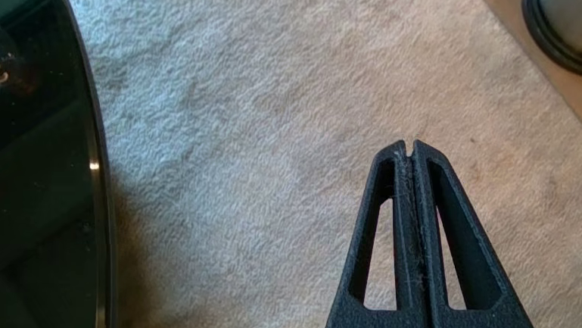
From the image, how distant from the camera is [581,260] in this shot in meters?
0.637

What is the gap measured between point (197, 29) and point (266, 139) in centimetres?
19.5

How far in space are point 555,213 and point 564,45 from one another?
0.798 ft

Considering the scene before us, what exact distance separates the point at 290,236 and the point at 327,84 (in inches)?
8.83

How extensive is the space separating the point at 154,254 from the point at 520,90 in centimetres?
56.8

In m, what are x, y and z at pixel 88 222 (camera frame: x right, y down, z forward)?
(-0.100, 0.030, 0.266)

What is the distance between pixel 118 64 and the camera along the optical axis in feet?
2.532

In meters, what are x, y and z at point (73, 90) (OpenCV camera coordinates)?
(-0.112, -0.038, 0.280)

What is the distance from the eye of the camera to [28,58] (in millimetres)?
288

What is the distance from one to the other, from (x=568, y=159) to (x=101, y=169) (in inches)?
24.73

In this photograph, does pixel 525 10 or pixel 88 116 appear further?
pixel 525 10

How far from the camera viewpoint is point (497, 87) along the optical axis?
0.695 meters

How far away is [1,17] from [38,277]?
140 millimetres

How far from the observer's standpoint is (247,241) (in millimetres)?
700

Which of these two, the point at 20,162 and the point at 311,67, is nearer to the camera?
the point at 20,162

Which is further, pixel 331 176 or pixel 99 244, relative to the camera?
pixel 331 176

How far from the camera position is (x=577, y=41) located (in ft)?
2.153

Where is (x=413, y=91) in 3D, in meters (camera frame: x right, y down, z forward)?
(0.177, -0.105, 0.709)

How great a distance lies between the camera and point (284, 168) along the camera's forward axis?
2.334 ft

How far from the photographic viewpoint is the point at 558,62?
2.257ft

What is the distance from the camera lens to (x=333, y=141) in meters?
0.710
